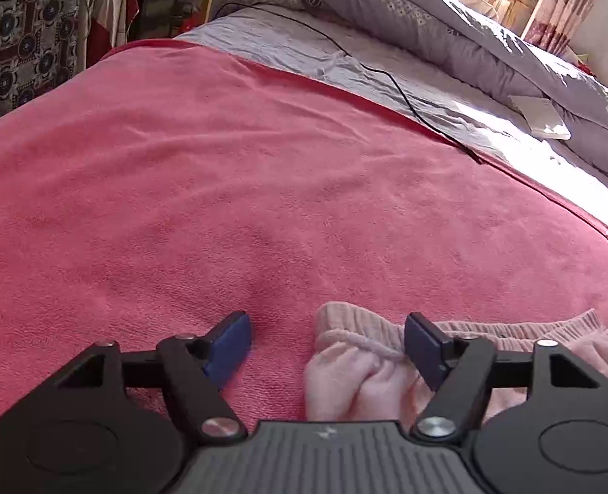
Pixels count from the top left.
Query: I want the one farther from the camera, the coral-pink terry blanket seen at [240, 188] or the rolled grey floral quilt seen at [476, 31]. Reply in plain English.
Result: Ranking the coral-pink terry blanket seen at [240, 188] and the rolled grey floral quilt seen at [476, 31] by depth, the farther comes out as the rolled grey floral quilt.
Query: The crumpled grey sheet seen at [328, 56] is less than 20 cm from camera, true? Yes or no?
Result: No
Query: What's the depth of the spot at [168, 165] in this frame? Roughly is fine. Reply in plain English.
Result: From the viewpoint of this photo, the spot at [168, 165] is 21 cm away.
